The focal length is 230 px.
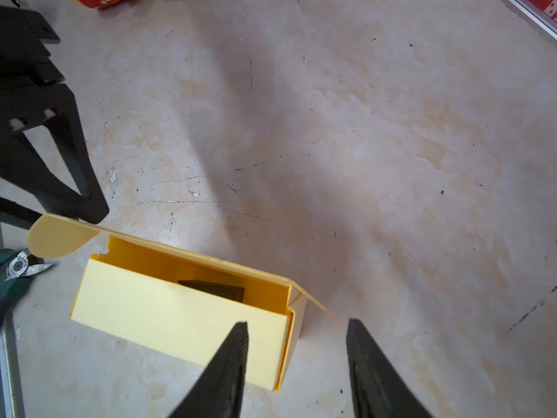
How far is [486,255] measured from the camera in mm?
217

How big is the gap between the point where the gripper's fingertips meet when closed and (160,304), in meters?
0.101

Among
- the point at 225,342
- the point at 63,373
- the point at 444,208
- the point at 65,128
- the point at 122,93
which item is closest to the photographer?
the point at 225,342

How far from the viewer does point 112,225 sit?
29.9 cm

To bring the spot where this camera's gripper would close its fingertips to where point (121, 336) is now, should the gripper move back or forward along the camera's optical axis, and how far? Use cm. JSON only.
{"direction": "forward", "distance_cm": 6.4}

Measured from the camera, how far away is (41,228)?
14.5cm

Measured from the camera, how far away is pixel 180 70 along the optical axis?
13.45 inches

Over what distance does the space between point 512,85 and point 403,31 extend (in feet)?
0.474

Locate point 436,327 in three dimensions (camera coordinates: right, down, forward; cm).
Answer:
(14.8, 10.4, 21.1)

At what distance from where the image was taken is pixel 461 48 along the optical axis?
273mm

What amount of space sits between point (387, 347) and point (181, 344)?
0.590 feet

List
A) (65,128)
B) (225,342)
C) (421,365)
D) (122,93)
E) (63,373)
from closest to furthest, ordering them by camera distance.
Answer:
(225,342) → (65,128) → (421,365) → (63,373) → (122,93)

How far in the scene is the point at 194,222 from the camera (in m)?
0.281

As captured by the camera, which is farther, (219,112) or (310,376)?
(219,112)

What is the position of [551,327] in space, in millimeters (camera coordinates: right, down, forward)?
(246, 100, 194)

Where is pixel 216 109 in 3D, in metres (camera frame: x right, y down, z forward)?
(-0.081, -0.124, 0.314)

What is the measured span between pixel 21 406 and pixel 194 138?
320 mm

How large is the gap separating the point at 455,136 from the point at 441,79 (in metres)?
0.074

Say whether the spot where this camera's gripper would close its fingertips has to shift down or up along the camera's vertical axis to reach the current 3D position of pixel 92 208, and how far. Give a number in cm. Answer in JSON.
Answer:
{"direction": "up", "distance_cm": 4.9}

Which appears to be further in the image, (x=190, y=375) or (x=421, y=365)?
(x=190, y=375)

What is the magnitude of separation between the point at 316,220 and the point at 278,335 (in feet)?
0.450

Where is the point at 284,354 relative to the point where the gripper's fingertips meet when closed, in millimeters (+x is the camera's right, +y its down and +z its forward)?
(-2, 31, 43)

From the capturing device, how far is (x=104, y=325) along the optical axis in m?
0.162

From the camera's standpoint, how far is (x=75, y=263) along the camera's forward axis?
29.6 centimetres

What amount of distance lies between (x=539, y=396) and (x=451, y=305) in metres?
0.089

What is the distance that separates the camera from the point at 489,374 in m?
0.196

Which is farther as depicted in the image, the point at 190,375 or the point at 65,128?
the point at 190,375
